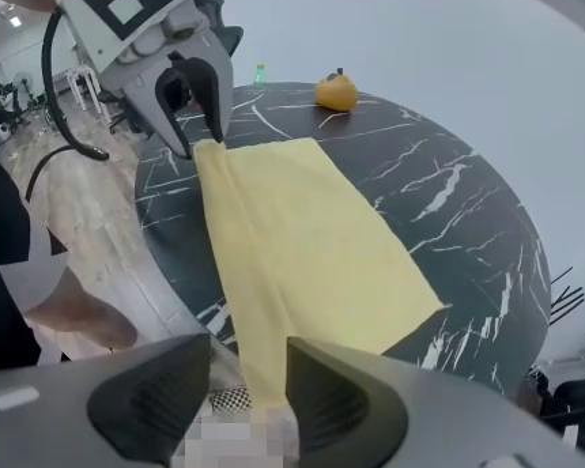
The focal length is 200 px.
### Depth reading at point 136,226?
~96 centimeters.

### Point 406,120 and point 319,140: which is further from the camera?
Point 406,120.

### Which has more distance from the camera: point 245,159 or point 60,193?
Point 60,193.

